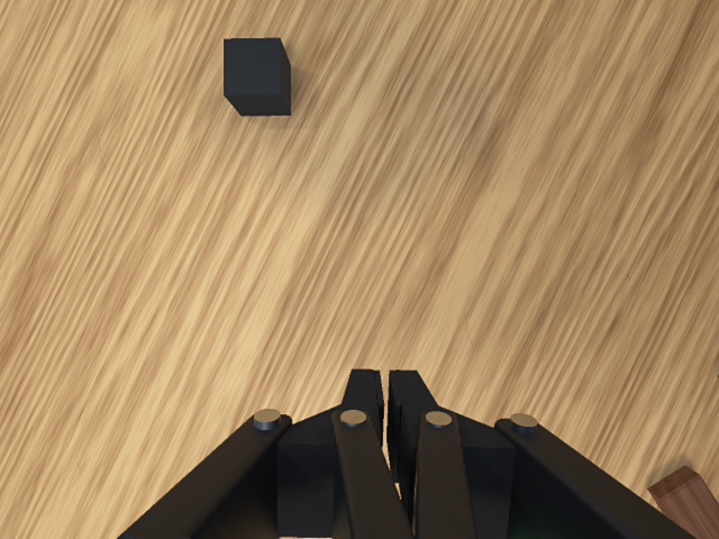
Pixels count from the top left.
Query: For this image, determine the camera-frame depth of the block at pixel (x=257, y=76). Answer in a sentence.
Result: In this image, the depth of the block at pixel (x=257, y=76) is roughly 0.184 m.
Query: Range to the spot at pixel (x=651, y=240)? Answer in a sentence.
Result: Seen from the camera, the spot at pixel (x=651, y=240) lies at a depth of 0.203 m.
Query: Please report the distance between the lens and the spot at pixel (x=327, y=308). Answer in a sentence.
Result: In camera coordinates, the spot at pixel (x=327, y=308) has a depth of 0.207 m.
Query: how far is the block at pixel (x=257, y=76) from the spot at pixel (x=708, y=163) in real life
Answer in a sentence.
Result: The spot at pixel (x=708, y=163) and the block at pixel (x=257, y=76) are 0.213 m apart.
